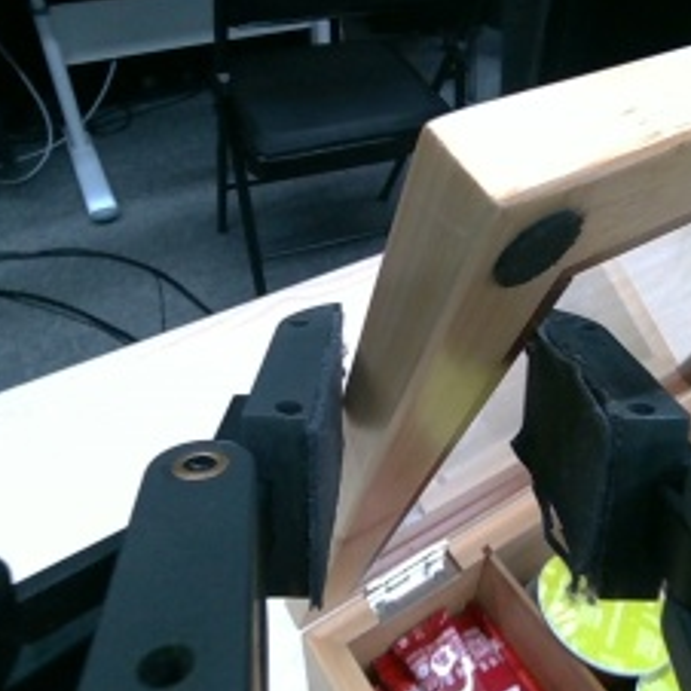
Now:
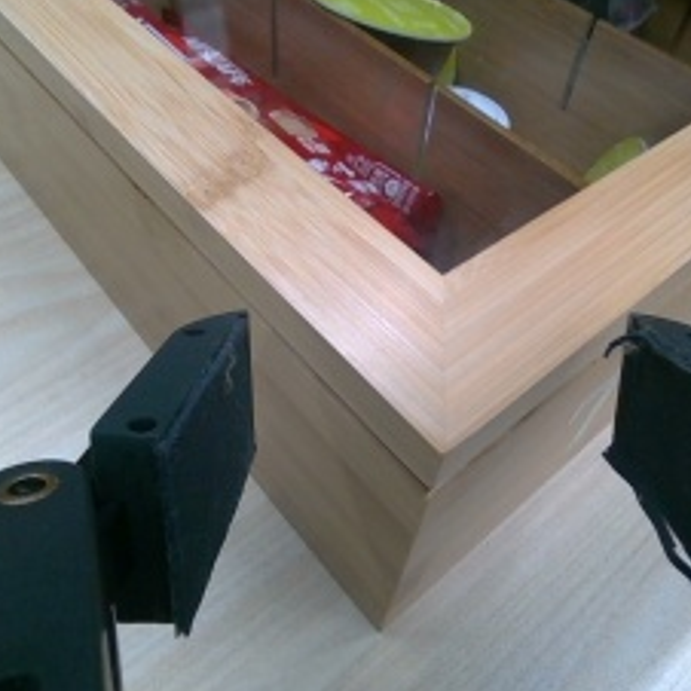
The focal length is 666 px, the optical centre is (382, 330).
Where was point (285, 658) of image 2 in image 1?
out of view
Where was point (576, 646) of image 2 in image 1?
out of view
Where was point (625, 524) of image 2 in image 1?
out of view
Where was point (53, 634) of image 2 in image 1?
on the gripper
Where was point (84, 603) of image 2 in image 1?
on the gripper
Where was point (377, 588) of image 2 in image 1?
out of view
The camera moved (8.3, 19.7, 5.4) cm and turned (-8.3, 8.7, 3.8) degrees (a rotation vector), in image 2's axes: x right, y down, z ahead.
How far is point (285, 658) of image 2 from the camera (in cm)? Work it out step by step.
In image 1: out of view, so can't triangulate
Estimated depth ≈ 15.2 cm
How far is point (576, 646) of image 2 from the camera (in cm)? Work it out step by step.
In image 1: out of view, so can't triangulate
Estimated depth ≈ 16.0 cm
